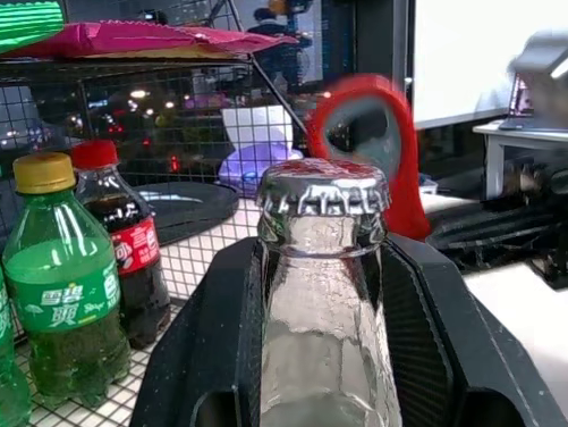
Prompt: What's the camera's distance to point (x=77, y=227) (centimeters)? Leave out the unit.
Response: 26

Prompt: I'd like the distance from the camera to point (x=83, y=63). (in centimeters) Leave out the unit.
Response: 20

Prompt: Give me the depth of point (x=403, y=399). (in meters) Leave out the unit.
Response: 0.09

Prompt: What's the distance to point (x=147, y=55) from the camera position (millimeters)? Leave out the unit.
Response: 220

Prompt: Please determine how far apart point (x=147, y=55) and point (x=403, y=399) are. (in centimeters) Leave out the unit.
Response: 20

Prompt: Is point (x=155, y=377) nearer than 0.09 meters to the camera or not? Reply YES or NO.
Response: YES

